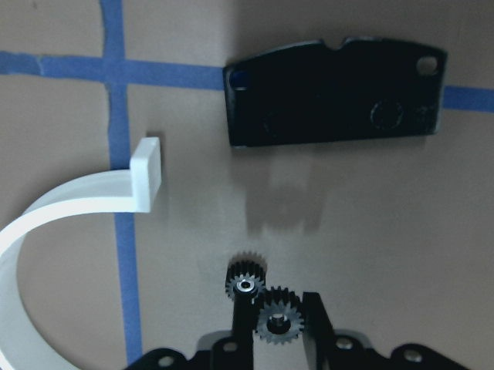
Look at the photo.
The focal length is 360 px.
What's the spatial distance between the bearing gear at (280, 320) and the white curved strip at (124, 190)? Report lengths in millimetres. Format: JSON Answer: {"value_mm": 86}
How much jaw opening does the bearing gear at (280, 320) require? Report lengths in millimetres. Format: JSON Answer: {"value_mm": 17}
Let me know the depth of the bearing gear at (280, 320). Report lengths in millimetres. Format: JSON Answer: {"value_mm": 147}
